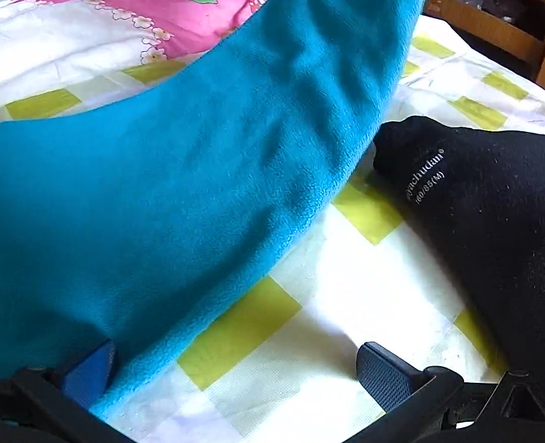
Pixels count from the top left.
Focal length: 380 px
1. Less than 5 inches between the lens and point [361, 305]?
no
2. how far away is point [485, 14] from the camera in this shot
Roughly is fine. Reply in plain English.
Roughly 27 inches from the viewpoint.
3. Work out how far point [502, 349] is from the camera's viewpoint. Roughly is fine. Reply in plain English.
It's about 6 inches away.
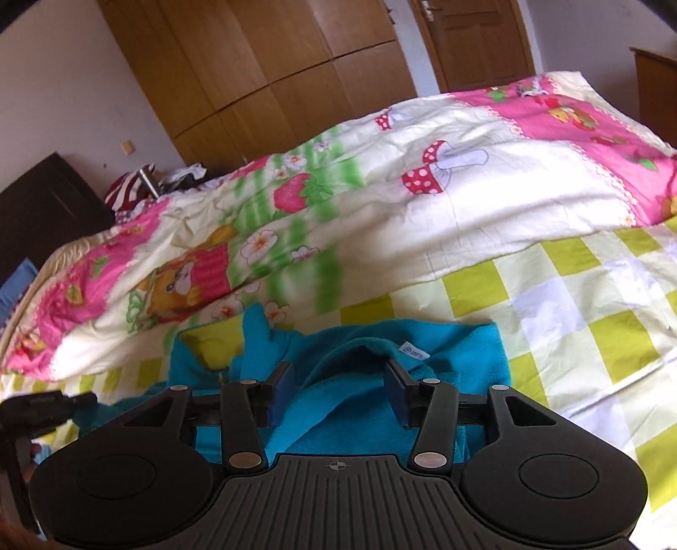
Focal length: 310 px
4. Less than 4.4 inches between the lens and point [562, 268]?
no
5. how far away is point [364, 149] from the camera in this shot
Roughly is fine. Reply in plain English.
Roughly 23 inches from the viewpoint.
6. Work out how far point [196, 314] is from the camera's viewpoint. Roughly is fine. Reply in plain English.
It's about 17 inches away.
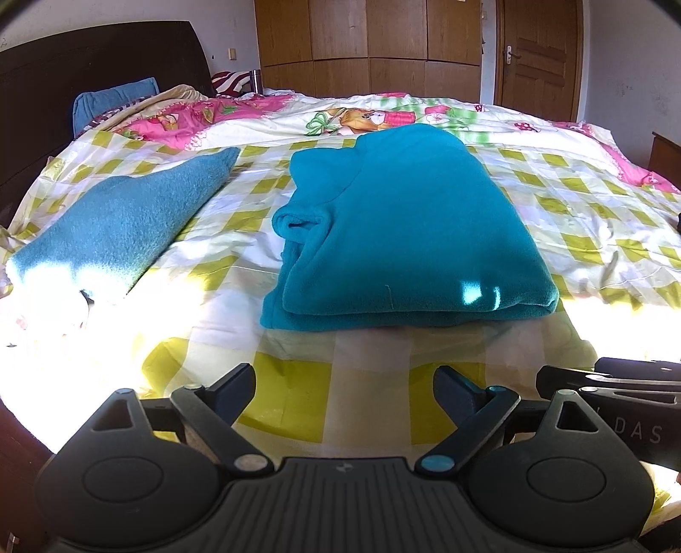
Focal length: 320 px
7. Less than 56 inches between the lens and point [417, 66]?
no
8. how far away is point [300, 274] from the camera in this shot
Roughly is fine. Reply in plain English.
Roughly 9 inches from the viewpoint.
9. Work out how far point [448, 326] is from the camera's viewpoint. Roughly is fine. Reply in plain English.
It's about 9 inches away.
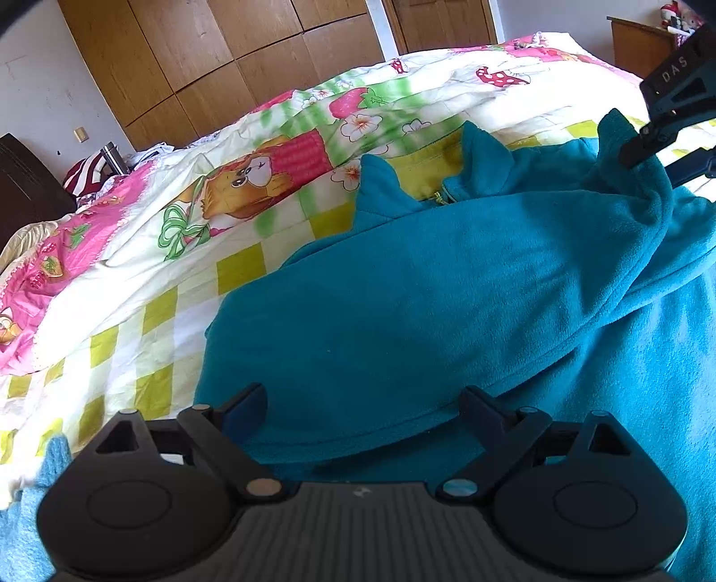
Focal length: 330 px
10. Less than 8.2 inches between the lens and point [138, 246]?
no
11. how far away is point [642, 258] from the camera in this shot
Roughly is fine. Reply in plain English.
Roughly 6 inches from the viewpoint.
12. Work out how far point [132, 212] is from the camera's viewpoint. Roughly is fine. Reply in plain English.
It's about 25 inches away.
